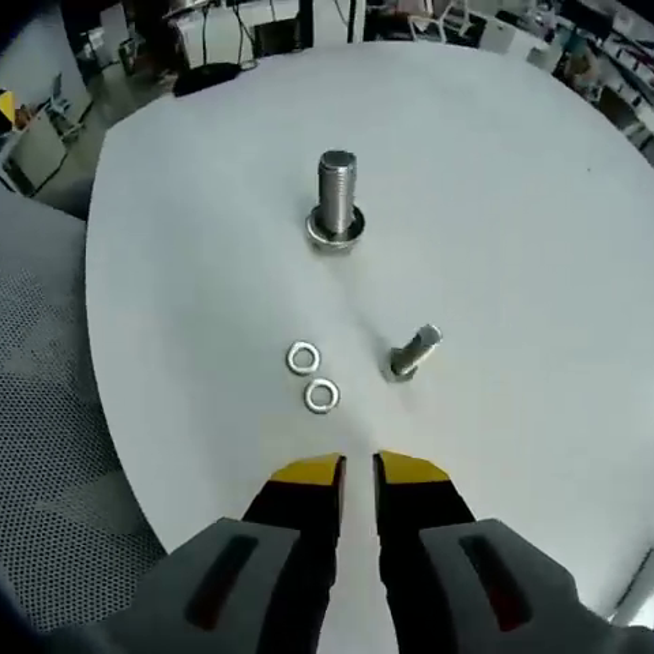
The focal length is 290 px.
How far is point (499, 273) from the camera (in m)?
0.19
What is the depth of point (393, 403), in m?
0.15
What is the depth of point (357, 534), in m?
0.13
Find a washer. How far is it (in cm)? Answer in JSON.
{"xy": [318, 382], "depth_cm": 15.6}
